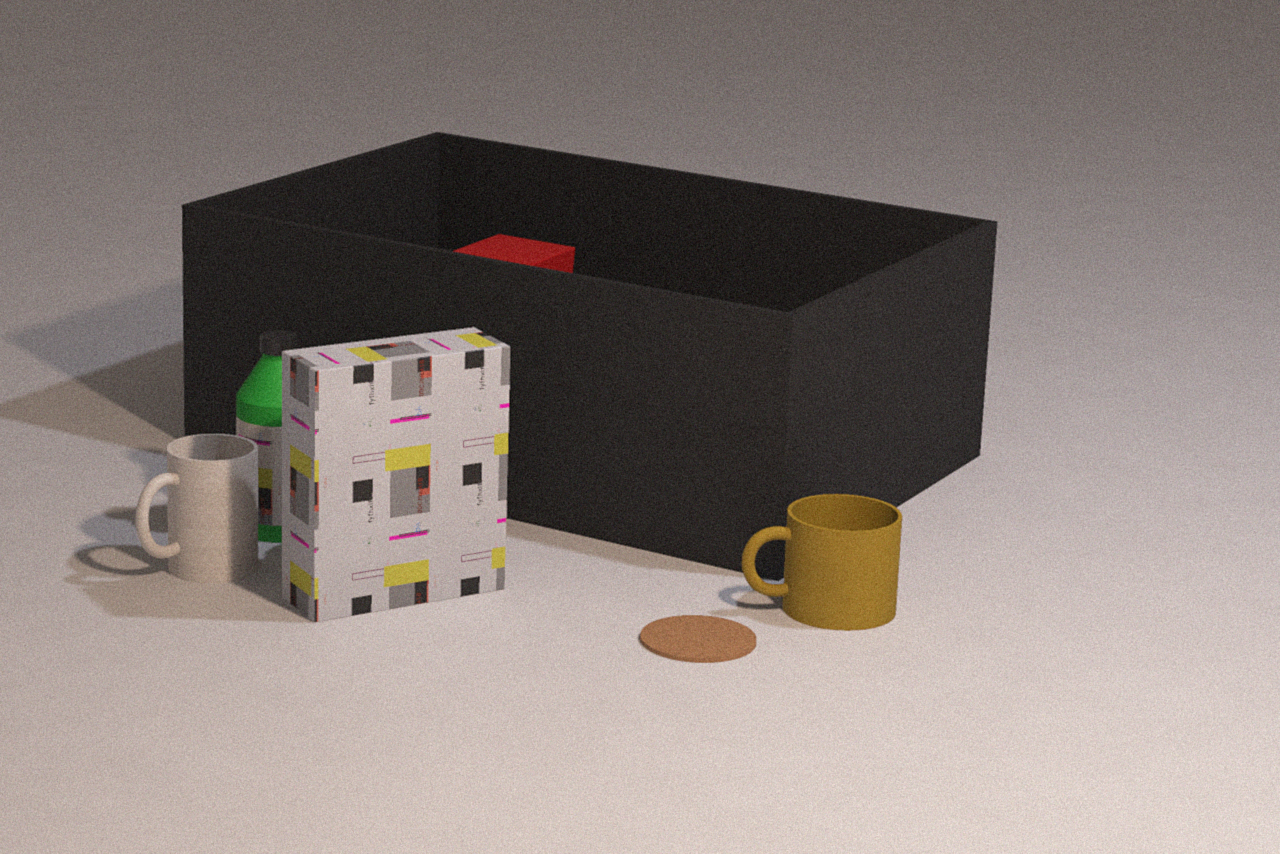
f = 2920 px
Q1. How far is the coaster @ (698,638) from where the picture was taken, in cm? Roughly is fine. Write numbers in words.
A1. Two hundred twenty centimetres.

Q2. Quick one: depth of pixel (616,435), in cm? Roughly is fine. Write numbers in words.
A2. Two hundred thirty-eight centimetres.

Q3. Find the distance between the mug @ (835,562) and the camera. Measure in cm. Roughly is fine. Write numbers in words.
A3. Two hundred twenty-three centimetres.

